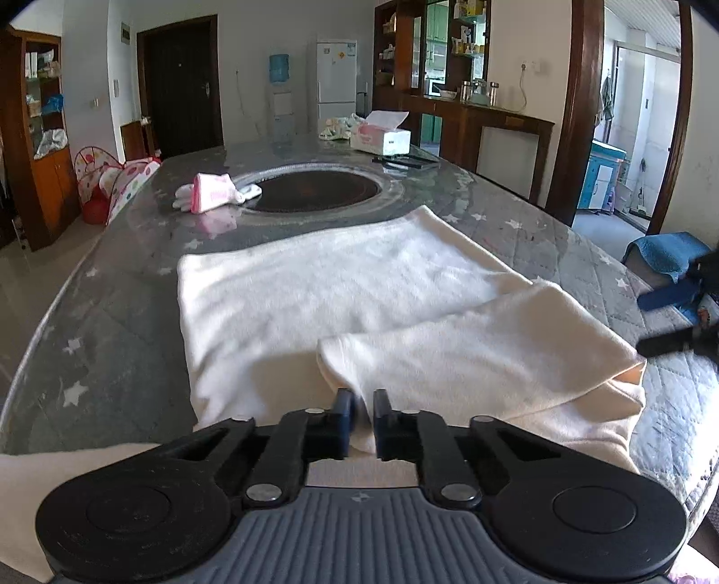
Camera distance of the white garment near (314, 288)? Looks like 26.8 centimetres.
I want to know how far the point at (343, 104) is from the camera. Its depth is about 348.6 centimetres.
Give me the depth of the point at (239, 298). Close to 25.4 centimetres.
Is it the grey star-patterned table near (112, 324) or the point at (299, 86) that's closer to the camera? Closer: the grey star-patterned table near (112, 324)
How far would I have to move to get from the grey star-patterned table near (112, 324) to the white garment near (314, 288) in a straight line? Straight line: 18.9 centimetres.
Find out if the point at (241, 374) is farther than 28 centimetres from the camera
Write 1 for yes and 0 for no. 0
